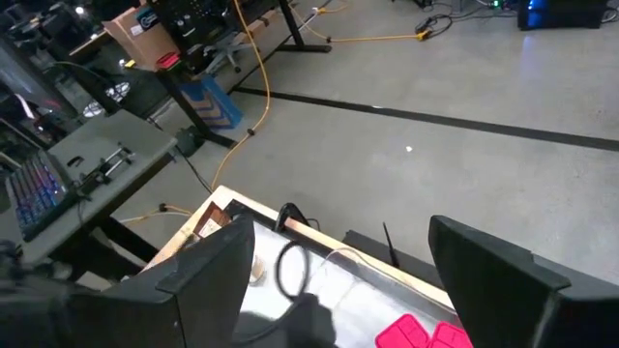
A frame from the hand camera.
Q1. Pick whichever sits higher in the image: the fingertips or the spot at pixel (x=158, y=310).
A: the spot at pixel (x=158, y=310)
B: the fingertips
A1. B: the fingertips

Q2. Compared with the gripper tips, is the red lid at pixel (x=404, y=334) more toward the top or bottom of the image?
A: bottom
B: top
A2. A: bottom

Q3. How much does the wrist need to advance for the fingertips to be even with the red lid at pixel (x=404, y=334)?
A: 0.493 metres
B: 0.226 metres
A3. B: 0.226 metres

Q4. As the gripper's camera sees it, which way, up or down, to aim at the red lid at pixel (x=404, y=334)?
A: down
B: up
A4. A: down

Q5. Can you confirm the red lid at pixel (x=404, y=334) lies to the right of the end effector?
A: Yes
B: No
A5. A: Yes

